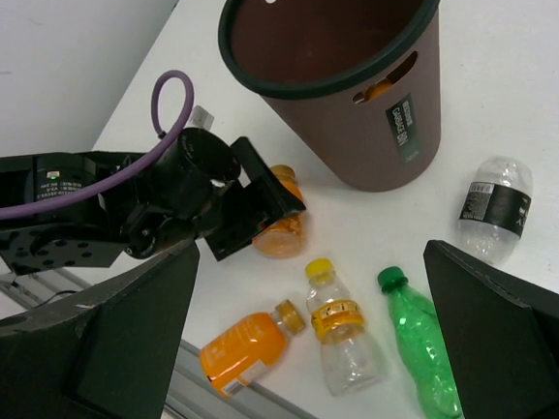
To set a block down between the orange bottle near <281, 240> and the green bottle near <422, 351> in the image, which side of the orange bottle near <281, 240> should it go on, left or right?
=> right
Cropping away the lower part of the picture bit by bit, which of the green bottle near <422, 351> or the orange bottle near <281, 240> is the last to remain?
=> the orange bottle
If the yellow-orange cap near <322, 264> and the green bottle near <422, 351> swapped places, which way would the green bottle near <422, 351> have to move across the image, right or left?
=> left
